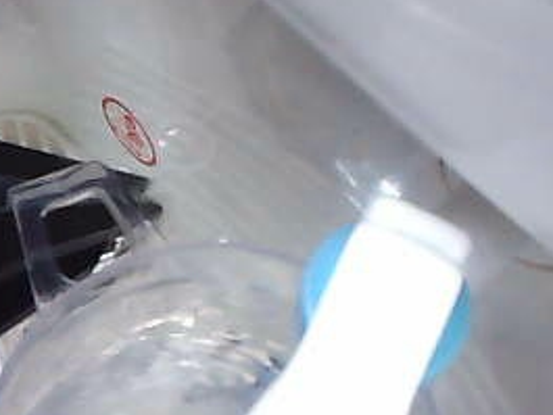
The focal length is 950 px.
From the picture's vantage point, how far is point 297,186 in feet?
0.771

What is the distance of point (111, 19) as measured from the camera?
256mm

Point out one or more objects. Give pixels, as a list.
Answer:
- blue ring [326,270]

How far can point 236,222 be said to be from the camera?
279 mm

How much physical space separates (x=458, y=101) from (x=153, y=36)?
16.0 centimetres

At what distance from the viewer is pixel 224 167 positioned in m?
0.261

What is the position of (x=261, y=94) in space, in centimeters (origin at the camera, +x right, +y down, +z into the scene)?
(-0.4, -2.6, 22.1)

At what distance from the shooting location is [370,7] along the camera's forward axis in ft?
0.317

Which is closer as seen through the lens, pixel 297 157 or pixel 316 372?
pixel 316 372

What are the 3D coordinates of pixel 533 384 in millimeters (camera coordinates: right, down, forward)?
(53, 36, 198)

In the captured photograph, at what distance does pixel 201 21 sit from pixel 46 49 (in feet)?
0.325

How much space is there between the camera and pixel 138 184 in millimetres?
213

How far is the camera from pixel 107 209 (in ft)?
0.656

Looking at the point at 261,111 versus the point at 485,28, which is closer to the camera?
the point at 485,28

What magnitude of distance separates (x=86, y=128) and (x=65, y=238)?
139mm

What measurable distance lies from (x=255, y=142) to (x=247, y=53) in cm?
3.1

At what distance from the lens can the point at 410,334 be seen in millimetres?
112

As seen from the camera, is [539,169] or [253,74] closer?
[539,169]
